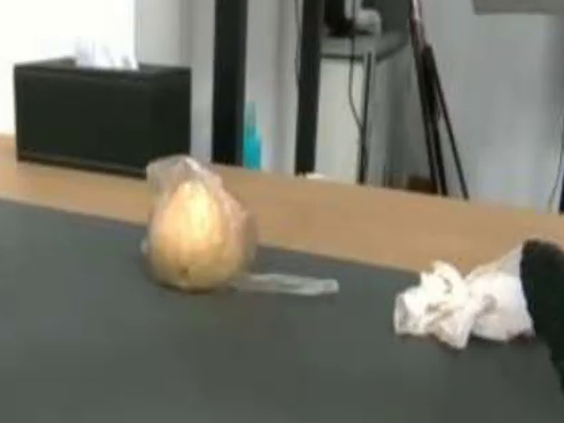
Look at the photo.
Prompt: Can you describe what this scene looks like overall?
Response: A round, yellowish-tan item wrapped in clear plastic sits on a dark grey mat on a wooden table, with crumpled white material at the right next to something black. A black box with white tissue sticking out stands towards the back. Behind the table are dark posts, a blue bottle-like object and what looks like a tripod.

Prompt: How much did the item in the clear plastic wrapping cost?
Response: The photo can't tell me that.

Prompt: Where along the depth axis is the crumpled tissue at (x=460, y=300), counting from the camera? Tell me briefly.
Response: Along the camera's viewing axis, the crumpled tissue at (x=460, y=300) is 47.4 cm out.

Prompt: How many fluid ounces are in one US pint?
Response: 16 fluid ounces

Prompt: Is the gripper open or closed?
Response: I can't tell, because only a black shape at the right edge is visible and the jaws can't be made out.

